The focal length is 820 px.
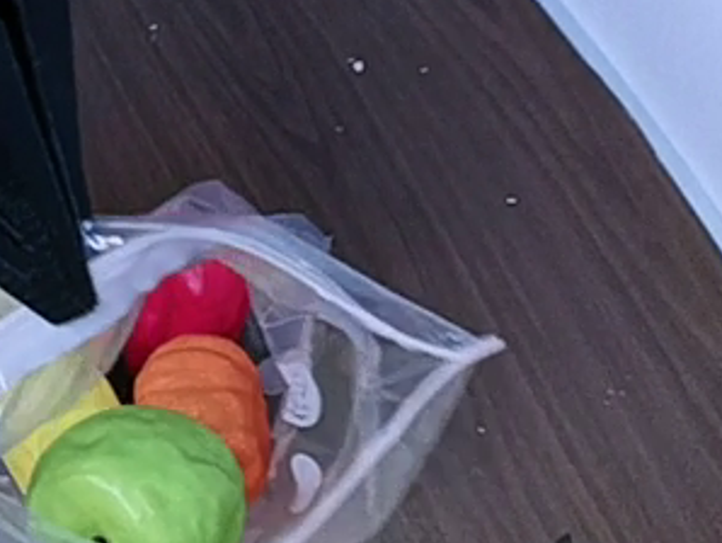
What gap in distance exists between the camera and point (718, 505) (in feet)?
1.602

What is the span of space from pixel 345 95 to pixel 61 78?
375 millimetres

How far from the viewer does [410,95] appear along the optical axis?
0.552 m

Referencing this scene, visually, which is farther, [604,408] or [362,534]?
[604,408]

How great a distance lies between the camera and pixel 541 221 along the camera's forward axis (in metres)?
0.536

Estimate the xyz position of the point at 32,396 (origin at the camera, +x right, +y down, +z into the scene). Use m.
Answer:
(-0.088, 0.036, 0.211)

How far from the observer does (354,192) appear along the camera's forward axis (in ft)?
1.676

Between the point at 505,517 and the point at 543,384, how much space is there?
0.085 m

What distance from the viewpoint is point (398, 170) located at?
0.526 metres

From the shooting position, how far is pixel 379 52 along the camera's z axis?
1.837 ft

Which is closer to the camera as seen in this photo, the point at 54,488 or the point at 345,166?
the point at 54,488

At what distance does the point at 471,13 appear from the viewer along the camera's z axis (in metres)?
0.598

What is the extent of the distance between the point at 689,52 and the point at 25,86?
518mm

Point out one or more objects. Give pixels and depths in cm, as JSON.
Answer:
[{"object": "green ball", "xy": [136, 488], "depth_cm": 26.0}]

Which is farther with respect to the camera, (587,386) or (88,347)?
(587,386)

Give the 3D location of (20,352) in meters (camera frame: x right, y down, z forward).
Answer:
(-0.087, 0.022, 0.199)

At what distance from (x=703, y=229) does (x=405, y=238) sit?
0.765ft

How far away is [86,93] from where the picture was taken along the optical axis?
1.619 feet
